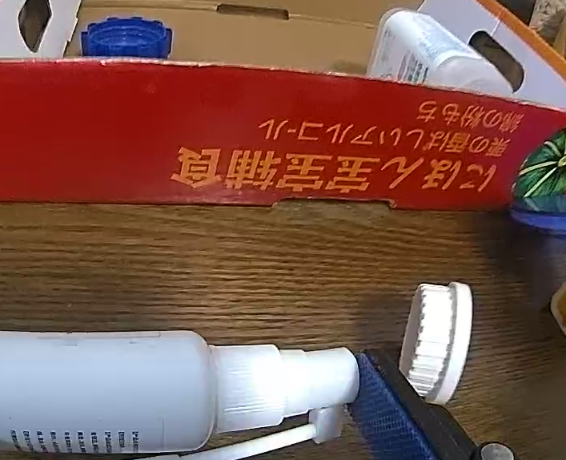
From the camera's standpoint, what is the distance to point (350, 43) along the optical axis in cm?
36.2

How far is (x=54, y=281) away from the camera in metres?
0.164

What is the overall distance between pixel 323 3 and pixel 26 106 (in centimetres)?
29.3

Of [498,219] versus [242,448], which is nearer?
[242,448]

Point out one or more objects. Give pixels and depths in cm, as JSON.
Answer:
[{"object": "loose white lid", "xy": [436, 345], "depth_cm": 14.5}, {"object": "red cardboard box", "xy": [236, 152], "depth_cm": 18.5}, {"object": "white spray bottle", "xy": [76, 401], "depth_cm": 8.6}, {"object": "blue cap", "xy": [128, 36], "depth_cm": 25.8}]

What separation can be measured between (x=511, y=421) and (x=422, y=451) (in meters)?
0.114

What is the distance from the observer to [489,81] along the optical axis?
215 millimetres

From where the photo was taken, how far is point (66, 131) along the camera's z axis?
160mm

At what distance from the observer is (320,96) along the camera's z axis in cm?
17.2

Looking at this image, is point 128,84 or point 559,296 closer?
point 128,84

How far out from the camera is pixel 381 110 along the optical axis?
182 millimetres

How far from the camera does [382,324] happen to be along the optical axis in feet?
0.613

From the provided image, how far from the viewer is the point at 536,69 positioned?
280mm

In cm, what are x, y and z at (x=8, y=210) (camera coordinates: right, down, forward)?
(-11.2, -0.8, 18.0)

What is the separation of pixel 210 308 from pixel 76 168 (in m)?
0.074

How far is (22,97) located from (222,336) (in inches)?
4.23

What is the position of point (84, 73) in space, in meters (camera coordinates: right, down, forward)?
(-0.062, -0.051, 0.144)

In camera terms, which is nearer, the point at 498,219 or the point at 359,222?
the point at 359,222
